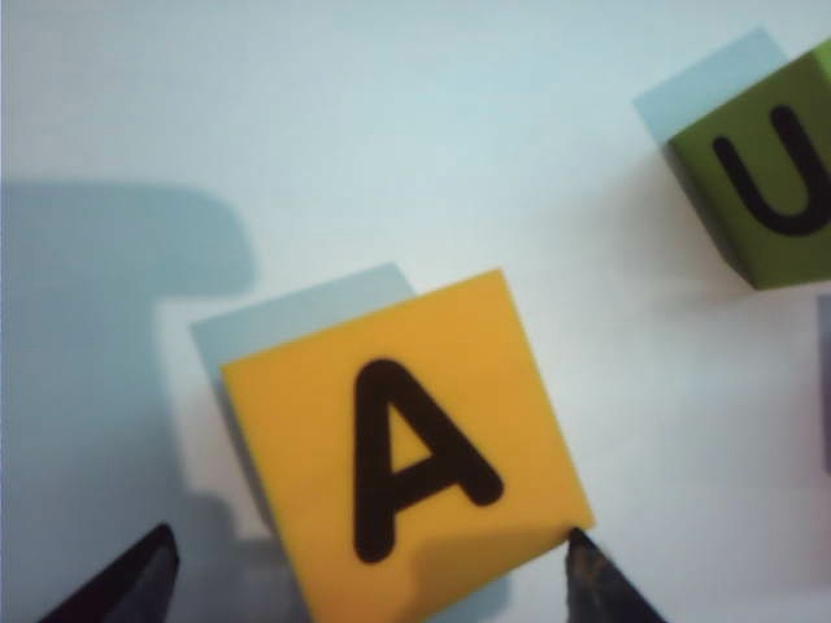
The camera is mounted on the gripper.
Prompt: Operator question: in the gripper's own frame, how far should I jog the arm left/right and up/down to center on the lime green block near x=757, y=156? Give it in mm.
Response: It's 87 mm right and 44 mm up.

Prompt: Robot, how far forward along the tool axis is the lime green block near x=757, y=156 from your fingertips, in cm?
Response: Estimated 7.7 cm.

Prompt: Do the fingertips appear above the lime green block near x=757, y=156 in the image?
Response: No.

